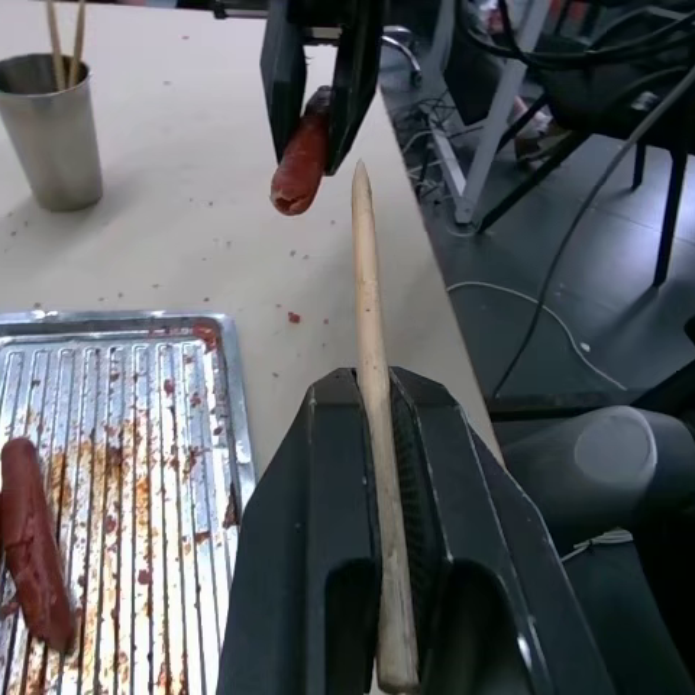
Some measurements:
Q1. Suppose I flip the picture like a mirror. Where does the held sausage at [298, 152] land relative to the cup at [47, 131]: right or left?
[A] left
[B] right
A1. A

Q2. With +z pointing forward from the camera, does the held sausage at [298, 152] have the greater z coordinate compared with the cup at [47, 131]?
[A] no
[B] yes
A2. A

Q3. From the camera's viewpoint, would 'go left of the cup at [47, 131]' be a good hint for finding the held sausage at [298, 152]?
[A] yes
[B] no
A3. B

